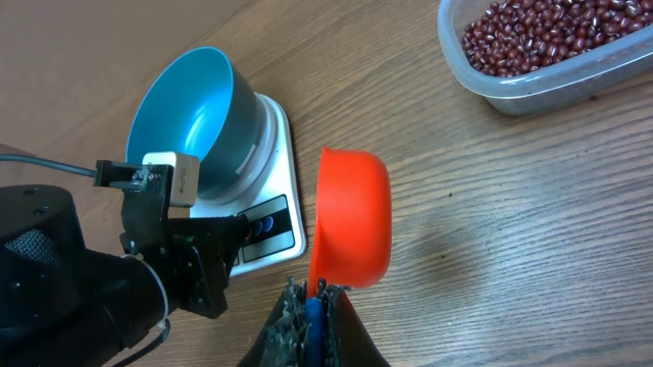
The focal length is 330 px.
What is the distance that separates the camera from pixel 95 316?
20.0cm

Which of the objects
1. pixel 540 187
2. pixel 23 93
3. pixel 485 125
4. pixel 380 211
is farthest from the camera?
pixel 23 93

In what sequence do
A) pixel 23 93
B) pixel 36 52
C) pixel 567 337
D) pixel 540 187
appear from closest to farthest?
pixel 567 337 → pixel 540 187 → pixel 36 52 → pixel 23 93

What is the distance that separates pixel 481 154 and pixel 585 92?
3.13 inches

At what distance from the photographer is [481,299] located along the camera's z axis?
240 millimetres

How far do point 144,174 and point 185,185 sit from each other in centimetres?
3.1

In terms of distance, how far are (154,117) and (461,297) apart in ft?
1.240

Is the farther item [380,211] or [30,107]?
[30,107]

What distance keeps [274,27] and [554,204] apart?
0.419 m

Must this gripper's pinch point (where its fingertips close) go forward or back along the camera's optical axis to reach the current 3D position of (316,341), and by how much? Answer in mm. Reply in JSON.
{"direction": "back", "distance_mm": 27}

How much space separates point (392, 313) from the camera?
26.9cm

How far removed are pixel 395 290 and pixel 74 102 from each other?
2.548 feet

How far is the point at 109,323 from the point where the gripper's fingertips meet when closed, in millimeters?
182

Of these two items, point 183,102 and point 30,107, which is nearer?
point 183,102

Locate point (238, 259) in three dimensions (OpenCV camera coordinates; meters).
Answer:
(-0.092, 0.083, 0.354)

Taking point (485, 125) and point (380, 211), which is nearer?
point (380, 211)

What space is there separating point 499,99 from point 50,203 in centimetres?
27.3

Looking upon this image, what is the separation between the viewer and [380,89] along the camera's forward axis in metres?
0.348

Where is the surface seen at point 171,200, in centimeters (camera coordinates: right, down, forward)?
(-11.5, 1.4, 25.1)

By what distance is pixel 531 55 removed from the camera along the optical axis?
0.762ft

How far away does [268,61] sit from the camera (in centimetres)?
46.2

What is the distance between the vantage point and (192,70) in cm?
38.2

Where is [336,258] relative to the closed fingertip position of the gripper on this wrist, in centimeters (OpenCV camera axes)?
(0.4, -1.1, 1.0)

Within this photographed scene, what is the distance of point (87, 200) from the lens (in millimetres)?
617

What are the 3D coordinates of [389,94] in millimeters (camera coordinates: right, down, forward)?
(67, -90, 339)

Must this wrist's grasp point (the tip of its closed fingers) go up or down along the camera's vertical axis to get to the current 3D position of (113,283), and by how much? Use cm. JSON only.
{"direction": "down", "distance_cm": 3.2}

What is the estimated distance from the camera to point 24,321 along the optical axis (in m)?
0.164
